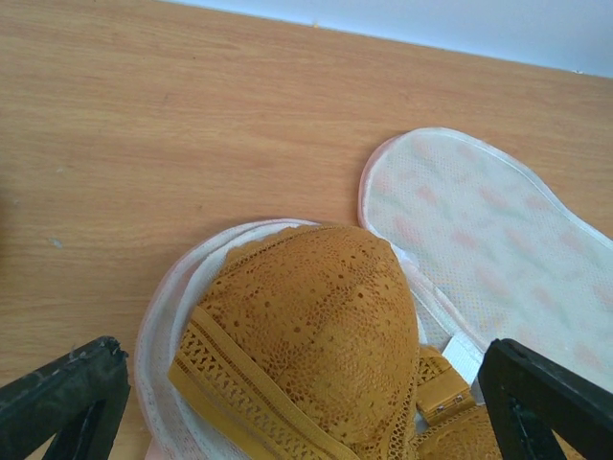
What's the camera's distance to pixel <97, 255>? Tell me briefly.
That's 23.5 cm.
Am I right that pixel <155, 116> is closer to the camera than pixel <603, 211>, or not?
yes
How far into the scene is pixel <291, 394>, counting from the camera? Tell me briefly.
About 16.8 cm from the camera.
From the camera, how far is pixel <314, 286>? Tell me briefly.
Close to 18.5 cm.
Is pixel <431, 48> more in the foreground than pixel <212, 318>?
no
